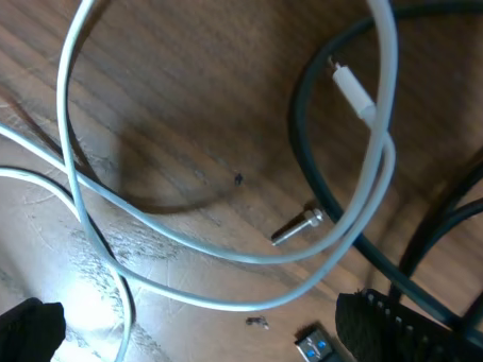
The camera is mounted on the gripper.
Question: If the hand keeps moving straight where it points, how far until the fingertips are level with the silver plug at pixel <312, 218>? Use inches. Number only.
Answer: 1.9

Question: Where do I need to move, side to side and up and down, to be pointing at the silver plug at pixel <312, 218>? Use inches. Number only. Positive means right and down.
Answer: [1.8, -0.1]

